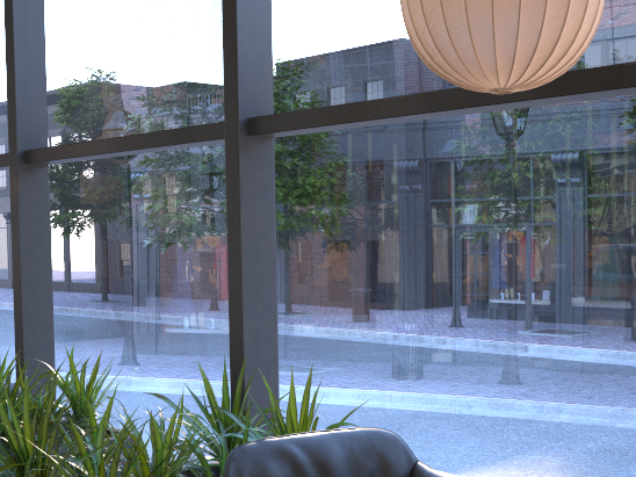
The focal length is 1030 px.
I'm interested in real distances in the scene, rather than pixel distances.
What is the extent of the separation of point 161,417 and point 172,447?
65cm

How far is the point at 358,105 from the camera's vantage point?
4.04 m

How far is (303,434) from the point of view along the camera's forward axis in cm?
362

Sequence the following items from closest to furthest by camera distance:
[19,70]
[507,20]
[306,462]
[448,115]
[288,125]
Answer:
[507,20] → [306,462] → [448,115] → [288,125] → [19,70]

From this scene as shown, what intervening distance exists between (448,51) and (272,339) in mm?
2568

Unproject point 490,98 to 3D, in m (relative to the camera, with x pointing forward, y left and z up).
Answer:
(3.56, -0.60, 0.48)

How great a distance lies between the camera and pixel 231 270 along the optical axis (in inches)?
180

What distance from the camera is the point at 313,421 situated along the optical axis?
4110mm

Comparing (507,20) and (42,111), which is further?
(42,111)

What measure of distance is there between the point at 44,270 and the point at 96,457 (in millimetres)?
2798

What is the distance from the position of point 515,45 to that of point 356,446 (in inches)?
73.9

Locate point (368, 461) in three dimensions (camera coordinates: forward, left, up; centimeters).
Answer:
(364, -18, -80)

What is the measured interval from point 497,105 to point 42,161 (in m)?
3.23

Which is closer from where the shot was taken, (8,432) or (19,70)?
(8,432)

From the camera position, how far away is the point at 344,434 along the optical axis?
366 centimetres

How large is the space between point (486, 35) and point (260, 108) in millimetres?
2490

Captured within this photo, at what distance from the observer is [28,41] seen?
611 centimetres

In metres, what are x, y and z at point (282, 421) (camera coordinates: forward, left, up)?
(3.99, 0.14, -0.71)

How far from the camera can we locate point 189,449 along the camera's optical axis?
3638 mm

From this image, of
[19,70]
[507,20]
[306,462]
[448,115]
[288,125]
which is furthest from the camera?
[19,70]

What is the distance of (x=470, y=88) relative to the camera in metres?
2.39

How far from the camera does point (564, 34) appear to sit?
2210mm

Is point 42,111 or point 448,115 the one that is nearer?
point 448,115
